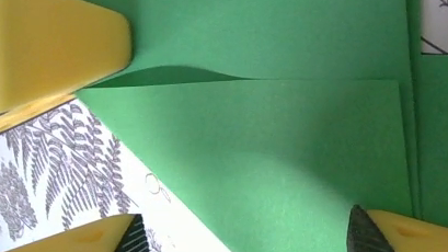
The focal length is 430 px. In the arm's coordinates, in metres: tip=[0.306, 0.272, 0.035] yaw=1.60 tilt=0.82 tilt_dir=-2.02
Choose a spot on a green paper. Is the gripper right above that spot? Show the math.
Green paper: at (268, 159)
Spot straight below the gripper: (301, 204)
Offset right in the image ≈ -0.010 m
Offset up in the image ≈ 0.010 m
Image right, in the arm's axes = (cos(yaw), sin(yaw)) = (cos(1.60), sin(1.60)) = (-0.029, 1.000)
Image up, in the arm's axes = (-sin(yaw), cos(yaw)) = (-1.000, -0.029)
Move = offset right * image right + offset up * image up = -0.010 * (-0.029, 1.000) + 0.010 * (-1.000, -0.029) = (-0.010, -0.010) m
New position = tip + move = (0.306, 0.272) + (-0.010, -0.010) = (0.296, 0.262) m
Length of the move = sqrt((-0.010)^2 + (-0.010)^2) = 0.014 m
Lined up (within 0.02 m)? 0.014 < 0.02, so yes
